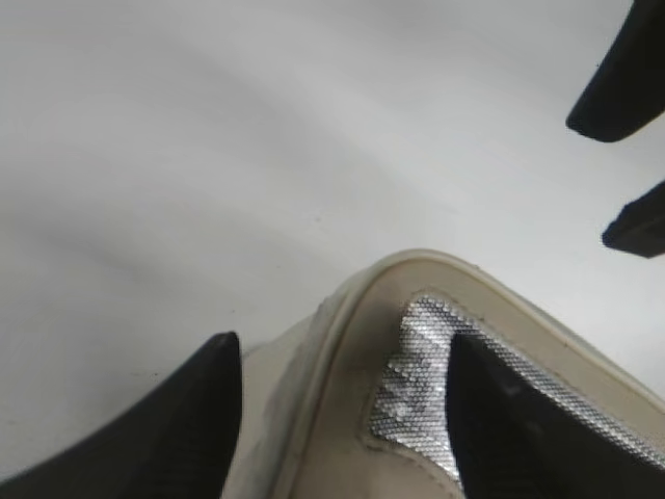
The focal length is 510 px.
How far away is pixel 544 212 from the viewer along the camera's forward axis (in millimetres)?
354

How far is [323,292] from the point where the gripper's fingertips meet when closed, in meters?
0.171

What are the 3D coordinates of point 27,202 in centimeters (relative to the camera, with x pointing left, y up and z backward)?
(15.6, 1.6, -26.5)

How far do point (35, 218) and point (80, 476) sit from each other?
234 mm

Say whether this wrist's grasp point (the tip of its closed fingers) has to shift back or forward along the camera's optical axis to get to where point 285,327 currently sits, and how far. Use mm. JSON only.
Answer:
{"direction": "forward", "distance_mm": 157}

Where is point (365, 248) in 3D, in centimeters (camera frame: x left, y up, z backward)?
(-2.0, -1.0, -30.7)

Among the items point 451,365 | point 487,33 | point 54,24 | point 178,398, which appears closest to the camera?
point 178,398

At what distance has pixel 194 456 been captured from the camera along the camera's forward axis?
0.284 feet

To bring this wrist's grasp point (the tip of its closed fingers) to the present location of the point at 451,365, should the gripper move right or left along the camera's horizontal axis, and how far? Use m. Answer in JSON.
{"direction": "right", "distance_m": 0.024}

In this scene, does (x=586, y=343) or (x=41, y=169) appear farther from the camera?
(x=586, y=343)

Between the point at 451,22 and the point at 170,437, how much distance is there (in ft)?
1.272

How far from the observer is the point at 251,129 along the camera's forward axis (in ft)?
1.032

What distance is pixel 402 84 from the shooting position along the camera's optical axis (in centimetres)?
35.9

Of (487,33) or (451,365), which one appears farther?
(487,33)

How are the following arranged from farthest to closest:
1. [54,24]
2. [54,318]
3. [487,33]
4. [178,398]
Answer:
[487,33], [54,24], [54,318], [178,398]

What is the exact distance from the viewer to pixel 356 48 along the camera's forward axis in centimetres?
35.9

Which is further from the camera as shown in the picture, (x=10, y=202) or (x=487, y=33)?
(x=487, y=33)

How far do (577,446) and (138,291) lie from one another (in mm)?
233

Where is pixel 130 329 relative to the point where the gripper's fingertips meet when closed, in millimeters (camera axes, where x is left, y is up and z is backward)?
(103, -13, -137)

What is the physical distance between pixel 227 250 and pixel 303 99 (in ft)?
0.378

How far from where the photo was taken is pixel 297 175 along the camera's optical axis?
0.312m

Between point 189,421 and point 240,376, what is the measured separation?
33 millimetres

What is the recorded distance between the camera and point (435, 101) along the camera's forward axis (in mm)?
362

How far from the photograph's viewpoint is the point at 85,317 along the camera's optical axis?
253mm

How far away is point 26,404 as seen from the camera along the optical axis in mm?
233

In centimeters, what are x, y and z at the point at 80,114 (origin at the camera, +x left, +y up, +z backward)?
(14.1, 6.6, -28.9)

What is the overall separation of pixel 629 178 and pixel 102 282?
36.8 cm
